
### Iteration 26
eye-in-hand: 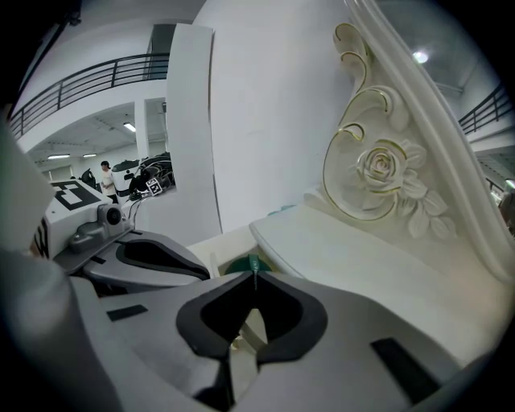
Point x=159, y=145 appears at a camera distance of 291.8 centimetres.
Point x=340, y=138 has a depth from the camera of 13.8 centimetres.
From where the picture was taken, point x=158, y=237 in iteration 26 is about 11.9 centimetres away.

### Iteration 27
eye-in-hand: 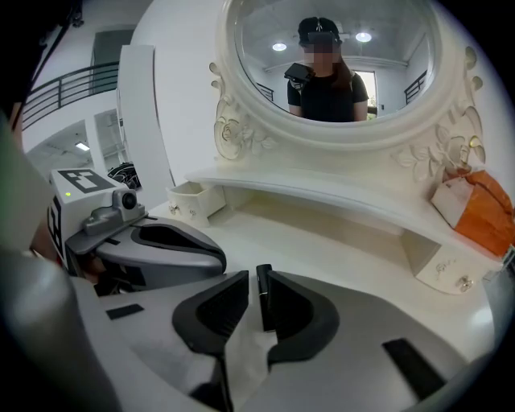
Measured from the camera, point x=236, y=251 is 19.5 centimetres away.
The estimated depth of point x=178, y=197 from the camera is 23.4 centimetres.
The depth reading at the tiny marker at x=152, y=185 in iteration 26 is 57.0 centimetres.

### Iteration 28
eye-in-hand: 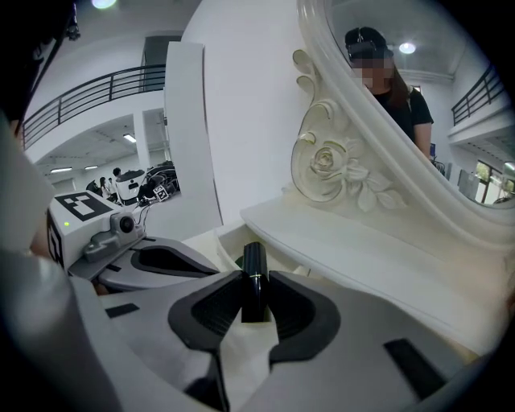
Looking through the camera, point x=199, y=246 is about 29.6 centimetres away.
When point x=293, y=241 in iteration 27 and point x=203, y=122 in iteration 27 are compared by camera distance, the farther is point x=203, y=122 in iteration 27.

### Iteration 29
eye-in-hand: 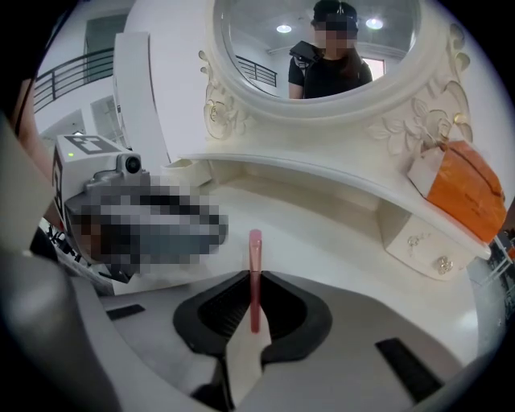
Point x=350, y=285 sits 10.9 centimetres from the camera.
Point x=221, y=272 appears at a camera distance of 14.4 centimetres.
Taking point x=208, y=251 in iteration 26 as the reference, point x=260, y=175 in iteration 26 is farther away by 13.2 centimetres.
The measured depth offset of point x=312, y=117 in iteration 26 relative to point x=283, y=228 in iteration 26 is 3.1 centimetres.
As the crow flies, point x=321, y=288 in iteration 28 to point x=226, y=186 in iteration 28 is 69.8 centimetres.
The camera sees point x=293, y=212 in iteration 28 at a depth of 23.4 centimetres.
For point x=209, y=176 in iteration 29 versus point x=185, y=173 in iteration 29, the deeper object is point x=209, y=176 in iteration 29.
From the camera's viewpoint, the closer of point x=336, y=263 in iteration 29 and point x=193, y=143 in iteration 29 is point x=336, y=263 in iteration 29.
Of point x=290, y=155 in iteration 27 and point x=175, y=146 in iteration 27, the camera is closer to point x=290, y=155 in iteration 27.
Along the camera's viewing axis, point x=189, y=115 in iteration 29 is 43.6 centimetres out.
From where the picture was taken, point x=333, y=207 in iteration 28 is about 20.5 centimetres away.
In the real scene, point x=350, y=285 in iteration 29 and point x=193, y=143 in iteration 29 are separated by 74.8 centimetres, point to point.
